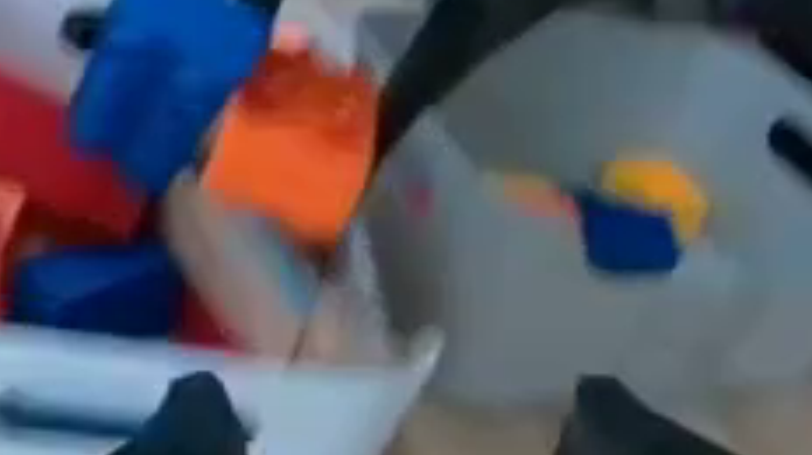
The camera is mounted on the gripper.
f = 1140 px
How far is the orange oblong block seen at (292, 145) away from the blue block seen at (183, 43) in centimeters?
about 3.1 cm
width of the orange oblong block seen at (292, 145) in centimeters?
about 3.3 cm
